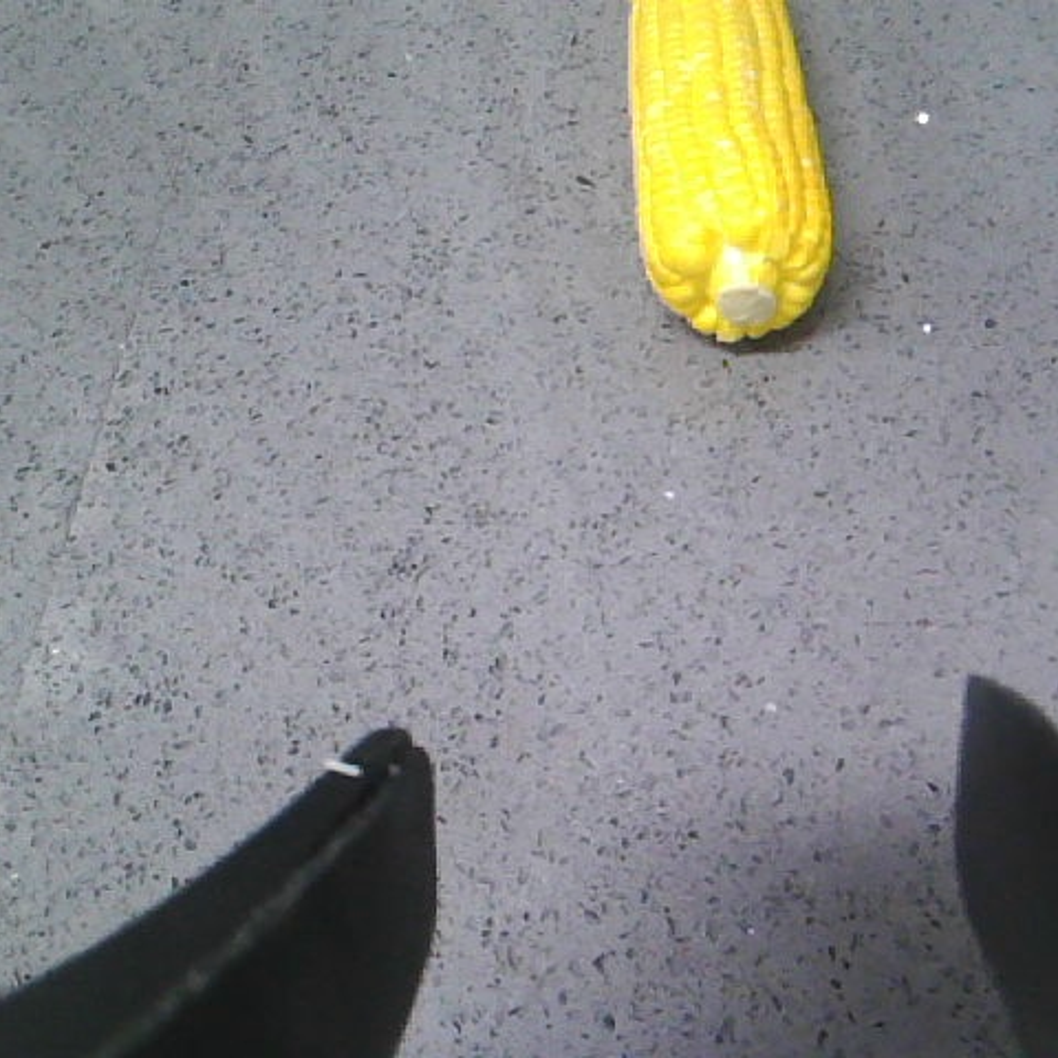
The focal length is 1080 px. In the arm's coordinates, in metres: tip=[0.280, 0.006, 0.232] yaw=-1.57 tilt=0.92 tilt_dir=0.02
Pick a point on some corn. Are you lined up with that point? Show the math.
Corn: at (728, 170)
Where the gripper would land if lowered straight down: (729, 984)
Gap right in the image ≈ 0.007 m
Gap up in the image ≈ 0.176 m
Image right, in the arm's axes = (cos(yaw), sin(yaw)) = (cos(-1.57), sin(-1.57)) = (0.001, -1.000)
Image up, in the arm's axes = (-sin(yaw), cos(yaw)) = (1.000, 0.001)
Move = gap right × image right + gap up × image up = 0.007 × (0.001, -1.000) + 0.176 × (1.000, 0.001) = (0.176, -0.007) m
Target = tip + move = (0.280, 0.006) + (0.176, -0.007) = (0.456, -0.001) m
Length of the move = √(0.176² + (-0.007)²) = 0.176 m
Lined up (within 0.02 m)? 0.176 ≥ 0.02, so no
